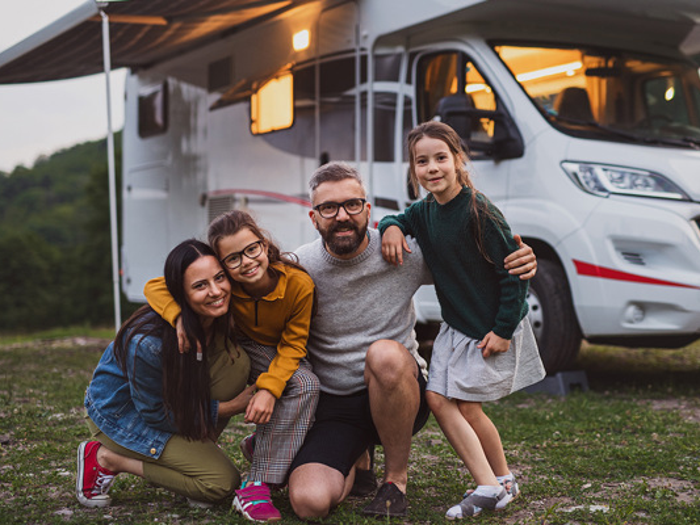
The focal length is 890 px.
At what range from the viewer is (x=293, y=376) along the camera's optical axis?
126 inches

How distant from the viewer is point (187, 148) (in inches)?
300

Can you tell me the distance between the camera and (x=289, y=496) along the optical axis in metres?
3.09

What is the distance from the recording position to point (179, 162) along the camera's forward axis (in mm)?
7729

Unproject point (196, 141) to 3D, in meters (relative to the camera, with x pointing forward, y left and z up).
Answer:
(7.48, 1.29, 1.02)

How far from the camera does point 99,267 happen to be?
119 ft

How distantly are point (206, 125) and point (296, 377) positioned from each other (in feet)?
14.8

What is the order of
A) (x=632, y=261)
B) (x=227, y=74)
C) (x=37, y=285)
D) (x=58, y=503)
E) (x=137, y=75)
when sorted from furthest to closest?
(x=37, y=285) → (x=137, y=75) → (x=227, y=74) → (x=632, y=261) → (x=58, y=503)

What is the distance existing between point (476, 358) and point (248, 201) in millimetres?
4002

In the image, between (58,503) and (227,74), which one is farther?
(227,74)

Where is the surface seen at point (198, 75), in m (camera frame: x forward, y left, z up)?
(7.44, 1.26, 1.56)

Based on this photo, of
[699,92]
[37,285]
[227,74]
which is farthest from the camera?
[37,285]

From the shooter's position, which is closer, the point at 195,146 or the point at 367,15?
the point at 367,15

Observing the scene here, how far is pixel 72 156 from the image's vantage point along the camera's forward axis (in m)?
51.2

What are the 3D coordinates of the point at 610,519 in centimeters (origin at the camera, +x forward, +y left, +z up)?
(297, -87, -86)

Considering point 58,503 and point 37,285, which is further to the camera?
point 37,285

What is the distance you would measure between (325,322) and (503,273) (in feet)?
2.27

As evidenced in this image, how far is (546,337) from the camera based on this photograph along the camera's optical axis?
17.3 ft

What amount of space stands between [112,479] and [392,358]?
1.12 metres

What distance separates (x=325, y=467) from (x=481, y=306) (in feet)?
2.58

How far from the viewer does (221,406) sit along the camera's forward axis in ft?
10.5

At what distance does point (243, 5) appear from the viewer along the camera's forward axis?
613 cm

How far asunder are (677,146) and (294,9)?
2.86m
